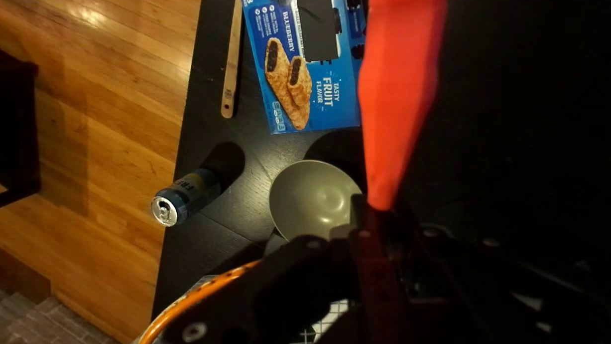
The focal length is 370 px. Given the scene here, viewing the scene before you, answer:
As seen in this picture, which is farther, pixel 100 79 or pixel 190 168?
pixel 100 79

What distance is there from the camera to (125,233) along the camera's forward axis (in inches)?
83.57

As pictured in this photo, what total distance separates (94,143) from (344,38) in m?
1.853

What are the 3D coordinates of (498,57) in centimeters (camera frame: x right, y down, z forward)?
(24.1, -14.3, 45.2)

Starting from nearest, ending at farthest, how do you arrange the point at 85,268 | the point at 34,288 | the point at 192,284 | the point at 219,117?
the point at 219,117 → the point at 192,284 → the point at 85,268 → the point at 34,288

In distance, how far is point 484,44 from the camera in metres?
0.453

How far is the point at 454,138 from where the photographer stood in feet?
1.667

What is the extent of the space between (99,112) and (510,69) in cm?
188.2

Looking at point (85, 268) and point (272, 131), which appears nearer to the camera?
point (272, 131)

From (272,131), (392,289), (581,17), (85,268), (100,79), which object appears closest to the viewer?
(392,289)

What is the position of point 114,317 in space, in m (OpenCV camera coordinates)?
(-1.331, 1.019, 2.570)

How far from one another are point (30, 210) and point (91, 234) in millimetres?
543

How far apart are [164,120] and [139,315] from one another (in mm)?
1474

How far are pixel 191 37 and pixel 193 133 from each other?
94.2cm

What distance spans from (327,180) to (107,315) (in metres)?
2.672

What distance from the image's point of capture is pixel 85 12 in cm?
162.2

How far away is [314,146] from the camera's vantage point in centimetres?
59.7

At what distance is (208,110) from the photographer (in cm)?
64.6

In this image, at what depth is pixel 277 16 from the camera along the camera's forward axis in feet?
1.620

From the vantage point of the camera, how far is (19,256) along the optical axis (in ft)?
9.005

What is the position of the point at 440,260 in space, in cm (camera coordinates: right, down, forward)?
(3.9, 2.6, 10.5)

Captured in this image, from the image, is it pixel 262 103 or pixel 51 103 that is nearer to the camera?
pixel 262 103

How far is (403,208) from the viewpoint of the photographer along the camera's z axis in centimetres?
15.1
